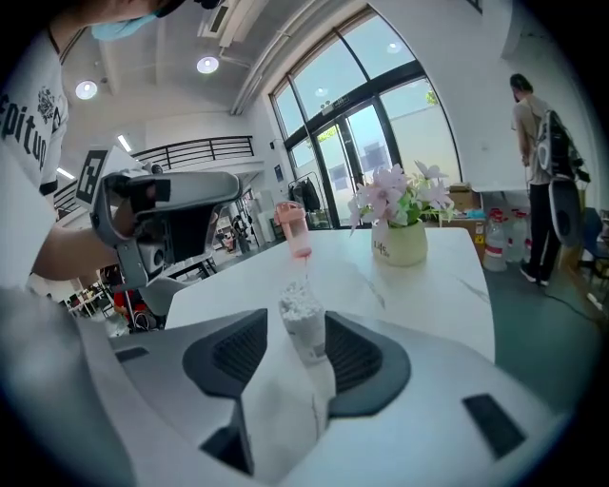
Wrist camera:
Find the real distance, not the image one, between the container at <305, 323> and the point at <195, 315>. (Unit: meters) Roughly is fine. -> About 0.3m
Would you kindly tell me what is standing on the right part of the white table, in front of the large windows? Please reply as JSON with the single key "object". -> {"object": "a pot of pale pink flowers"}
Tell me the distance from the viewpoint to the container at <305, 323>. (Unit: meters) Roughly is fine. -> About 0.1m
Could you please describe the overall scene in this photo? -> This is a wide, fisheye view of a bright indoor space with a high ceiling, large windows and a white table in the foreground. Gripper jaws at the bottom are around a small clear container with white contents, and other items stand on the table beyond it. One person is close by on the left with a handheld device, and another stands at the right side of the room.
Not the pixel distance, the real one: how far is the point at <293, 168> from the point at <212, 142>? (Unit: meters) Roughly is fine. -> About 2.6m
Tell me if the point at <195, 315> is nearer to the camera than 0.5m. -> Yes
